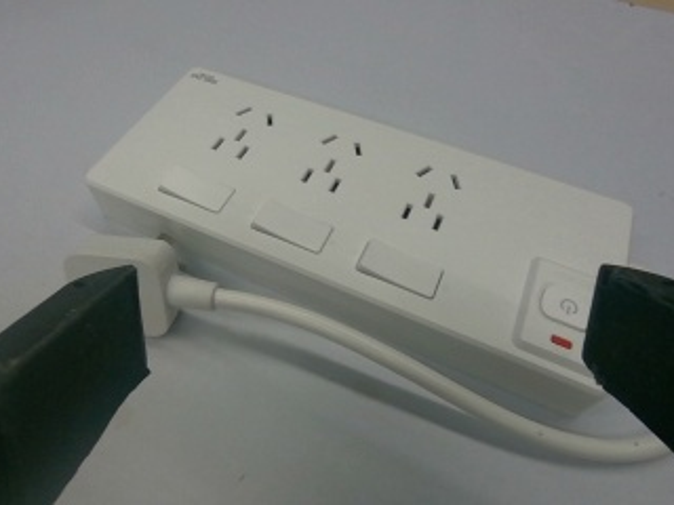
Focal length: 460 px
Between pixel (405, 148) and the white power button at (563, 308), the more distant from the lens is pixel (405, 148).
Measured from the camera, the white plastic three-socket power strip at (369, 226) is 18 cm away.
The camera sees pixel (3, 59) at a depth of 27 cm.
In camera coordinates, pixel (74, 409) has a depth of 7 cm.
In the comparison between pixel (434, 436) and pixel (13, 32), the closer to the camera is pixel (434, 436).
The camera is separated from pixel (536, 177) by 20 cm.
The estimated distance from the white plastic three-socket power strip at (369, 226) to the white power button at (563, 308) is 7 cm.
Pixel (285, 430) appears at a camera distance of 16 cm.
